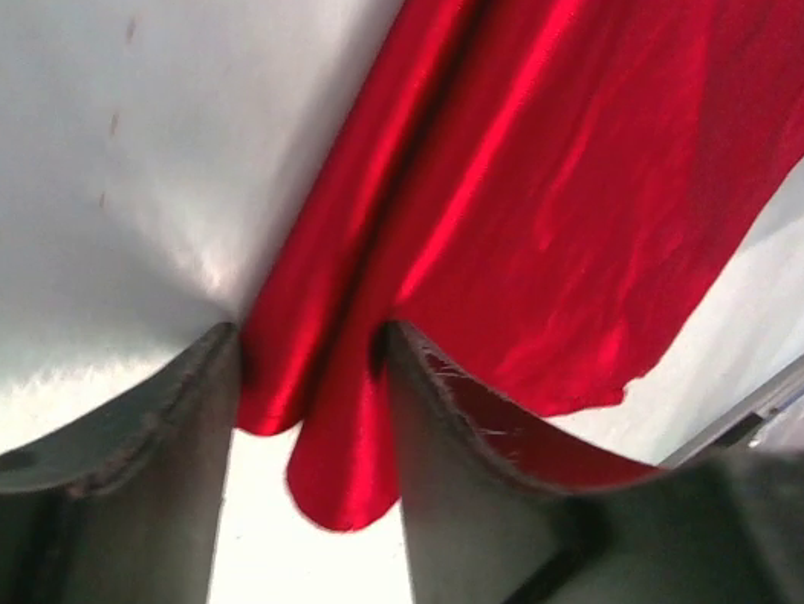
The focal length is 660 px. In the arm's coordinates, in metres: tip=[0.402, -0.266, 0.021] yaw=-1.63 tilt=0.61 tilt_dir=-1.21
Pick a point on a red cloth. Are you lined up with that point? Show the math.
Red cloth: pixel (653, 26)
Going straight down, the gripper lands at: (300, 330)
Offset right in the image ≈ 0.112 m
Offset up in the image ≈ 0.048 m
Image right, in the arm's axes = (cos(yaw), sin(yaw)) = (cos(-1.63), sin(-1.63)) = (-0.059, -0.998)
Image up, in the arm's axes = (-sin(yaw), cos(yaw)) = (0.998, -0.059)
Move = offset right × image right + offset up × image up = 0.112 × (-0.059, -0.998) + 0.048 × (0.998, -0.059) = (0.041, -0.115) m
Target = tip + move = (0.402, -0.266) + (0.041, -0.115) = (0.443, -0.381) m
Distance to move = √(0.041² + (-0.115)²) = 0.122 m
Lined up (within 0.02 m)? 0.122 ≥ 0.02, so no
